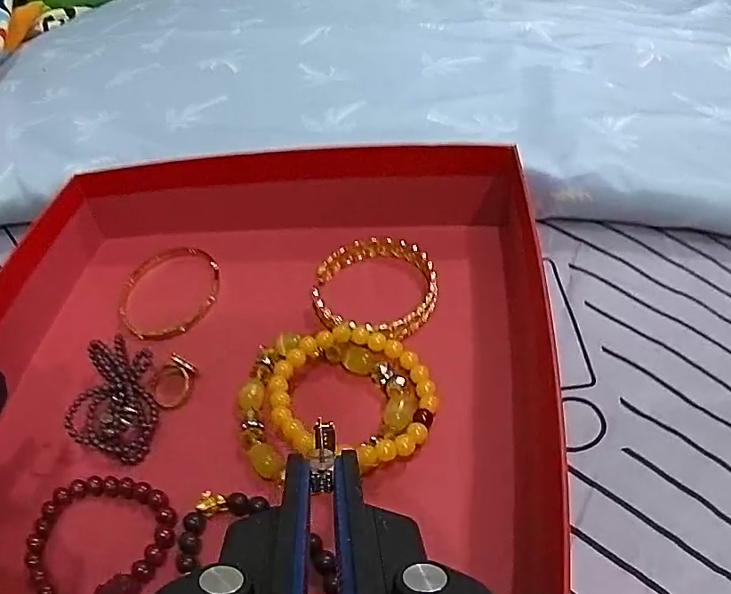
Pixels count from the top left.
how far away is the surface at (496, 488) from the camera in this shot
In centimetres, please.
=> roughly 17.4 centimetres
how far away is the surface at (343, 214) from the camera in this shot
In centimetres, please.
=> roughly 27.3 centimetres
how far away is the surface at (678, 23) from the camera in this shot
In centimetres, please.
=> roughly 41.7 centimetres
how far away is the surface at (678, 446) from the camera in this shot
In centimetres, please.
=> roughly 17.5 centimetres
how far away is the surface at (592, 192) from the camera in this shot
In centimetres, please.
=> roughly 24.5 centimetres
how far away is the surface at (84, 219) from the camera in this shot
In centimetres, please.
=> roughly 28.4 centimetres
